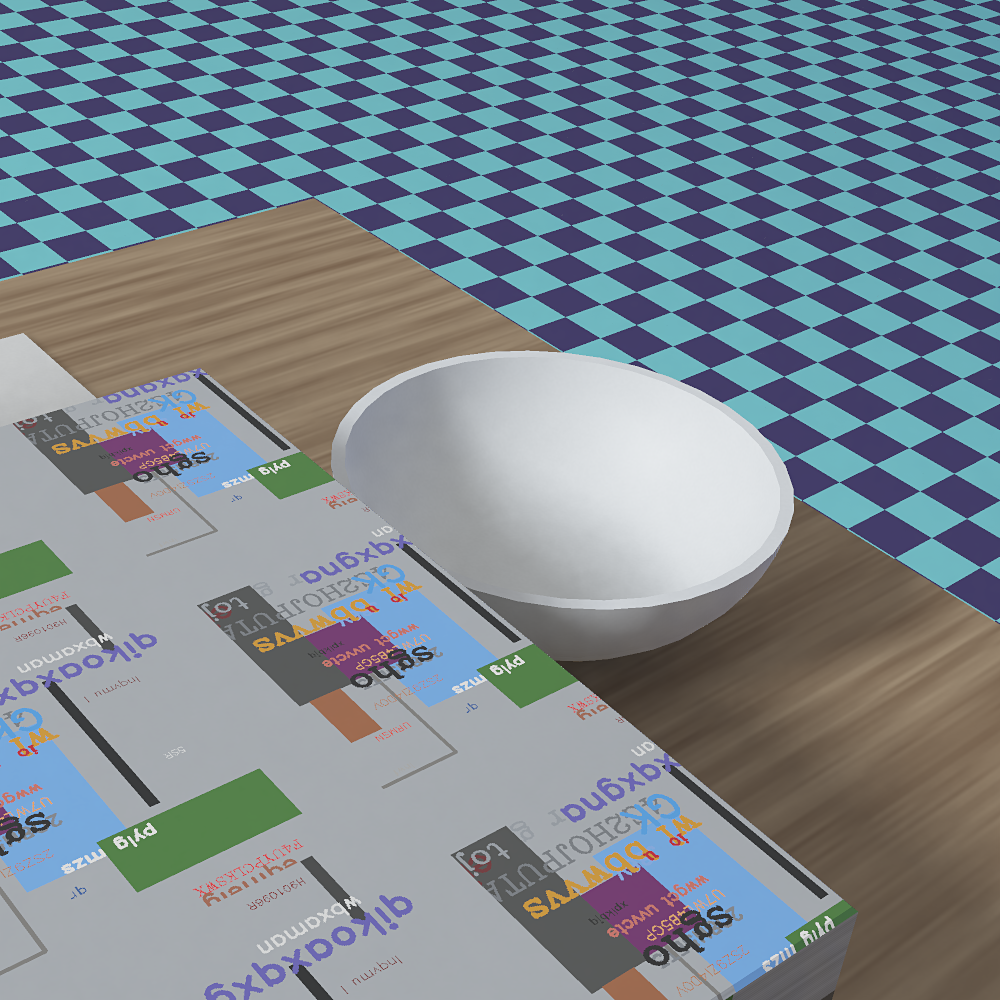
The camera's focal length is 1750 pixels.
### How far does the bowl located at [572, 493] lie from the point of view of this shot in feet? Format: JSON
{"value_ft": 1.4}

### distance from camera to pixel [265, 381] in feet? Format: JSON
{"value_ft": 1.5}

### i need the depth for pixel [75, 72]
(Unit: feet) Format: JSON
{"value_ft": 8.2}

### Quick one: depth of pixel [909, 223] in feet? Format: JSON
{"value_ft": 7.7}

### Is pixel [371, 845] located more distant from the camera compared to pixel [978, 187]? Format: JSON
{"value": false}

